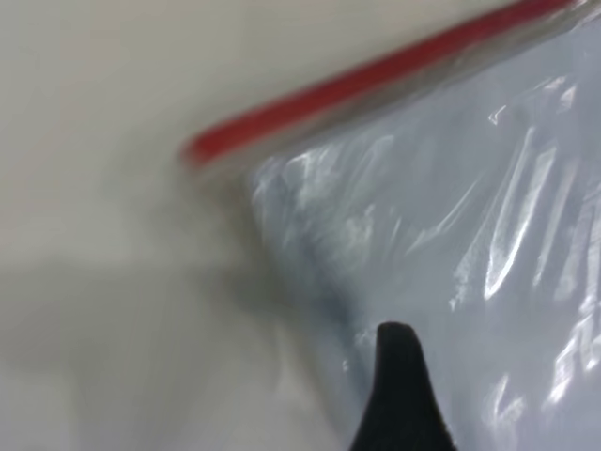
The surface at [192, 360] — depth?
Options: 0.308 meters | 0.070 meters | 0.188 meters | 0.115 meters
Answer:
0.188 meters
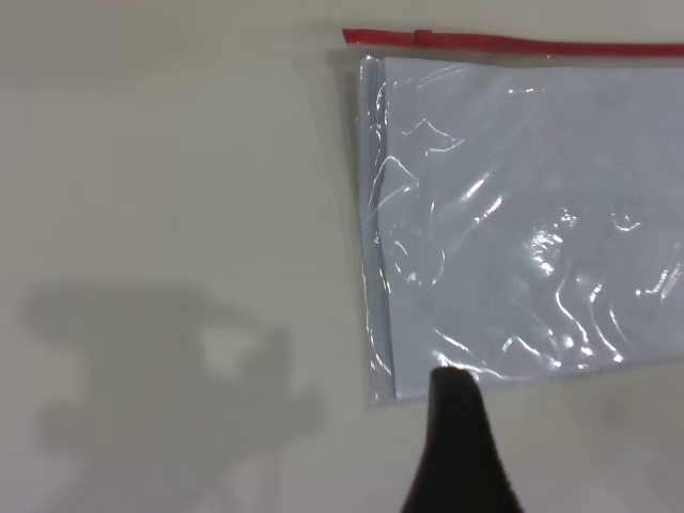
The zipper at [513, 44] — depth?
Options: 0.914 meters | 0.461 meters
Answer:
0.461 meters
